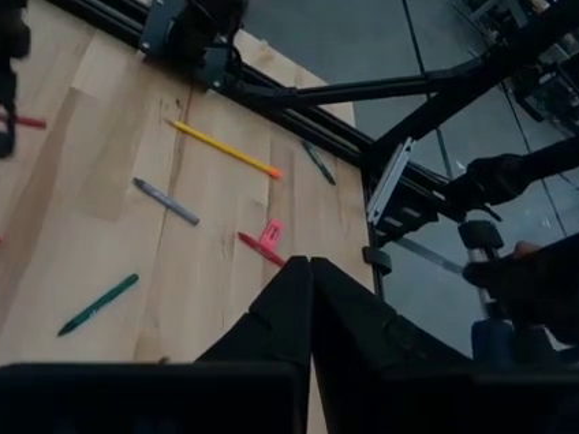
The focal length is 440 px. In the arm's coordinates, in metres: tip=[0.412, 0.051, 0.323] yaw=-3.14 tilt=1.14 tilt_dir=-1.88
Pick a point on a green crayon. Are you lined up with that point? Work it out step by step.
Green crayon: at (99, 303)
Going straight down, the gripper lands: below the image
Error right in the image ≈ 0.004 m
Error up in the image ≈ 0.134 m
Image right, in the arm's axes = (cos(yaw), sin(yaw)) = (cos(-3.14), sin(-3.14)) = (-1.000, -0.002)
Image up, in the arm's axes = (-sin(yaw), cos(yaw)) = (0.002, -1.000)
Move = error right * image right + error up * image up = 0.004 * (-1.000, -0.002) + 0.134 * (0.002, -1.000) = (-0.004, -0.134) m
Target = tip + move = (0.412, 0.051) + (-0.004, -0.134) = (0.408, -0.083) m
Length of the move = sqrt((-0.004)^2 + (-0.134)^2) = 0.134 m
Lined up (within 0.02 m)? 0.134 >= 0.02, so no
